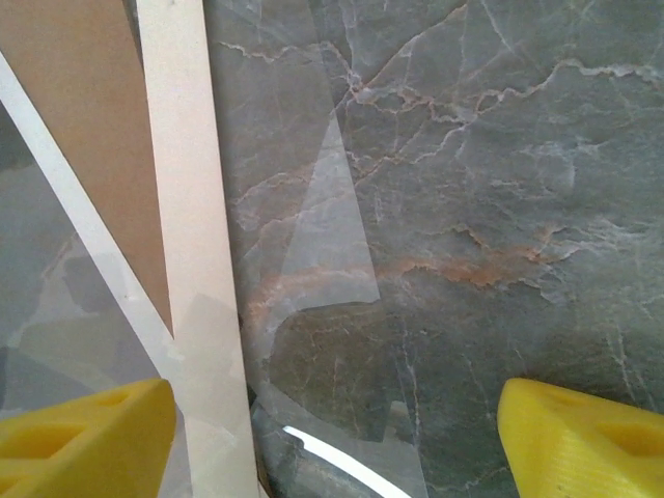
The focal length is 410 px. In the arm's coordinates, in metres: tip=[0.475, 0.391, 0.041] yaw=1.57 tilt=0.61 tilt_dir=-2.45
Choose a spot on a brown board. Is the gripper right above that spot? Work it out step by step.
Brown board: pixel (73, 104)
Spot straight below the gripper: (358, 380)
Offset right in the image ~ -0.103 m
Offset up in the image ~ 0.085 m
Image right, in the arm's axes = (cos(yaw), sin(yaw)) = (cos(1.57), sin(1.57)) = (0.001, 1.000)
Image up, in the arm's axes = (-sin(yaw), cos(yaw)) = (-1.000, 0.001)
Move = offset right * image right + offset up * image up = -0.103 * (0.001, 1.000) + 0.085 * (-1.000, 0.001) = (-0.085, -0.103) m
Goal = tip + move = (0.475, 0.391) + (-0.085, -0.103) = (0.390, 0.288) m
Length of the move = sqrt((-0.085)**2 + (-0.103)**2) = 0.134 m
Lined up (within 0.02 m)? 0.134 >= 0.02, so no
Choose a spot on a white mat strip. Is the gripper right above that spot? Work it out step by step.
White mat strip: pixel (192, 208)
Spot straight below the gripper: (358, 380)
Offset right in the image ~ -0.051 m
Offset up in the image ~ 0.047 m
Image right, in the arm's axes = (cos(yaw), sin(yaw)) = (cos(1.57), sin(1.57)) = (0.001, 1.000)
Image up, in the arm's axes = (-sin(yaw), cos(yaw)) = (-1.000, 0.001)
Move = offset right * image right + offset up * image up = -0.051 * (0.001, 1.000) + 0.047 * (-1.000, 0.001) = (-0.047, -0.051) m
Goal = tip + move = (0.475, 0.391) + (-0.047, -0.051) = (0.428, 0.340) m
Length of the move = sqrt((-0.047)**2 + (-0.051)**2) = 0.069 m
Lined up (within 0.02 m)? 0.069 >= 0.02, so no
